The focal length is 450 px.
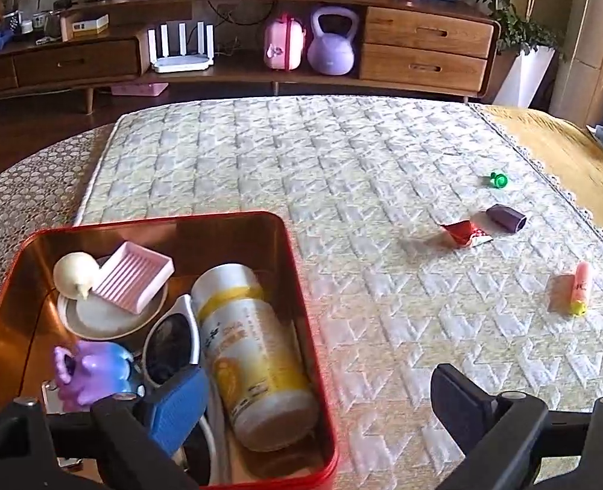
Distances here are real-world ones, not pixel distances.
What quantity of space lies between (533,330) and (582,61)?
69.15 inches

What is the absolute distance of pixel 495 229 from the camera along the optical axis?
0.401 meters

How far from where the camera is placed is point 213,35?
176.4 centimetres

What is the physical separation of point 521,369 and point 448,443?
84 mm

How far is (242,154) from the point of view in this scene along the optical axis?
1.577 ft

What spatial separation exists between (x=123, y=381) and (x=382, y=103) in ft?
1.729

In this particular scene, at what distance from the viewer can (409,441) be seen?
23.7cm

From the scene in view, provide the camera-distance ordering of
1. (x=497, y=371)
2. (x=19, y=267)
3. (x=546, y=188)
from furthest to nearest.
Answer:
(x=546, y=188), (x=497, y=371), (x=19, y=267)

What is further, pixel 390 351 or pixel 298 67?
pixel 298 67

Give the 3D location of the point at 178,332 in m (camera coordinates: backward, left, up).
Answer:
(-0.240, 0.068, -0.048)

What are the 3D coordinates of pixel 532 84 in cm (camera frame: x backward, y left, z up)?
(-163.8, -95.7, 68.7)

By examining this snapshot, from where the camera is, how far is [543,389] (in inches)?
10.34

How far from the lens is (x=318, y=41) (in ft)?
5.138

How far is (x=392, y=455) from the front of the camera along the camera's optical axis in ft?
0.755

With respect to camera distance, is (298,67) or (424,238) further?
(298,67)

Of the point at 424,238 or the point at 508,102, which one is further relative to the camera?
the point at 508,102

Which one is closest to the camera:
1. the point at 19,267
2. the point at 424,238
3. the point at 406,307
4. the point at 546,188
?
the point at 19,267

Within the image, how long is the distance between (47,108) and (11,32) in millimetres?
424

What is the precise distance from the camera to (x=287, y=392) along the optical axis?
0.203 m

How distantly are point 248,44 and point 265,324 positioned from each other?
181.3 centimetres

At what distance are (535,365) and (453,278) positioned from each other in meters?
0.098

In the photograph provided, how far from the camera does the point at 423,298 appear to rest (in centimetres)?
32.8

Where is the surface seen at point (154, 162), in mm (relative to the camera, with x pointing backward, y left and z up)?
(-460, 156, 88)
